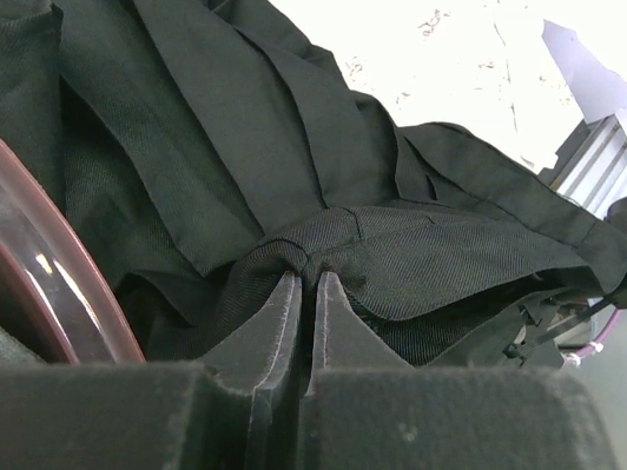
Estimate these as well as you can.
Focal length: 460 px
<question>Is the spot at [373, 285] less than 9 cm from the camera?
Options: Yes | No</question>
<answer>No</answer>
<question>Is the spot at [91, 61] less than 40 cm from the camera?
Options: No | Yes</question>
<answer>Yes</answer>
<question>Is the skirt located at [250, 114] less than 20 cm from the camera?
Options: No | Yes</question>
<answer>No</answer>
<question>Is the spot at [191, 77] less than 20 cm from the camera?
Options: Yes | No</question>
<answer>No</answer>
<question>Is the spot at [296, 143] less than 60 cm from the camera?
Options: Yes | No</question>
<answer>Yes</answer>
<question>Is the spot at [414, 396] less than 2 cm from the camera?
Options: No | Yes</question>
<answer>No</answer>
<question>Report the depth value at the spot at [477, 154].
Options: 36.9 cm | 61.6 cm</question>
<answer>36.9 cm</answer>
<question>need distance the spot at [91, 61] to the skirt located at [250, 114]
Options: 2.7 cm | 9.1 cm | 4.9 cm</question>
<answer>9.1 cm</answer>
